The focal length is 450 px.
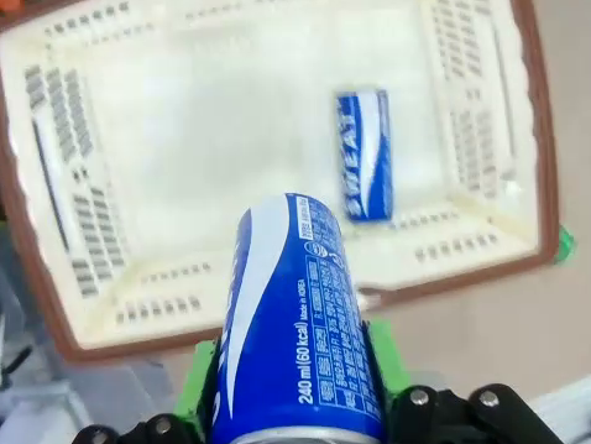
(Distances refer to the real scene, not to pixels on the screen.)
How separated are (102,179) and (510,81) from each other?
0.401 metres

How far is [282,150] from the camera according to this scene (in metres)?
0.470

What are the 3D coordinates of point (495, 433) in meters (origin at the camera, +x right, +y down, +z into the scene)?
(0.048, 0.050, 0.091)

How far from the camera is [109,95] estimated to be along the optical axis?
1.414ft

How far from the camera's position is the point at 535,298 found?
56.9 centimetres

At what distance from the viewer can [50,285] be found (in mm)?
271

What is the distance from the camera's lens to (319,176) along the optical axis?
48.1cm

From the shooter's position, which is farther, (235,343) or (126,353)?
(126,353)

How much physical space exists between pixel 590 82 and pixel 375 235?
0.408 metres

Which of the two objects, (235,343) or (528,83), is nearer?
(235,343)

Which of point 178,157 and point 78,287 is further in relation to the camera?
point 178,157

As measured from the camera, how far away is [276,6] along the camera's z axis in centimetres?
43.1

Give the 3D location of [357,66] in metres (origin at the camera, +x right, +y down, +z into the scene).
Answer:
(0.068, -0.167, 0.461)

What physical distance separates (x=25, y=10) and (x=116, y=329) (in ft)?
0.780

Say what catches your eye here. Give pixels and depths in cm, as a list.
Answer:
- slim blue can (294, 338): 12.2 cm

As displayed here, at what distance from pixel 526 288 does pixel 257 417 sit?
0.567 m

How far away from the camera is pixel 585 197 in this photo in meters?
0.552

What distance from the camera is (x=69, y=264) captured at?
292 millimetres
